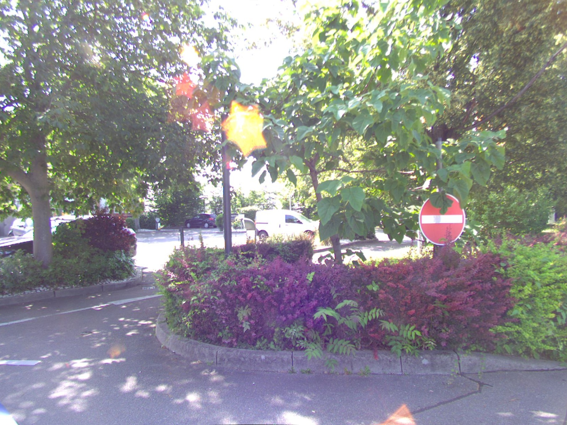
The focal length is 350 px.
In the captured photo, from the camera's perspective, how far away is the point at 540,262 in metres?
3.27

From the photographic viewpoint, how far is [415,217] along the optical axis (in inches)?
172

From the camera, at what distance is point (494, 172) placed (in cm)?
411

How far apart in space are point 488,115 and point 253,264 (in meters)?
5.39

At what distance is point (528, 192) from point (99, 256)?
9969 millimetres

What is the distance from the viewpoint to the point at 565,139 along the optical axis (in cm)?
647

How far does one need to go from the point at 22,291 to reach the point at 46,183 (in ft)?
8.45

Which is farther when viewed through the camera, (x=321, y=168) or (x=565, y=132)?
(x=565, y=132)

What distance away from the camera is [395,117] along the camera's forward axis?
11.3 ft

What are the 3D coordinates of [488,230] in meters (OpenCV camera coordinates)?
(2.38, 0.20, 4.34)

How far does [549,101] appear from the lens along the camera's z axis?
6.68 metres

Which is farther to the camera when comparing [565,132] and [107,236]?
[107,236]

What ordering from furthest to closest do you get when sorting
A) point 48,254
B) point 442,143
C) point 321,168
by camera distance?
point 48,254, point 321,168, point 442,143

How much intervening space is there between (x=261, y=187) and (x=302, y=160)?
4029 centimetres

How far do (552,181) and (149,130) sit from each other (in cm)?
749

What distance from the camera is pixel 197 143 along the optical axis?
21.7 ft

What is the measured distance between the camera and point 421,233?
4.97 meters

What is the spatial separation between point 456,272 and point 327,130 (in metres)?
4.50

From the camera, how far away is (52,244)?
8.51 metres

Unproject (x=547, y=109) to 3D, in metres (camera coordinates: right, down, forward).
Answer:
(4.82, -1.84, 6.88)

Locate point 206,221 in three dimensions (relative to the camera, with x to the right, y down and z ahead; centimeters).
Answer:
(-833, 97, 3756)

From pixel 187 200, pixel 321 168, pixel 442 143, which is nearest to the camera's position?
pixel 442 143

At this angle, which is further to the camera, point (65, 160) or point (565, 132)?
point (65, 160)
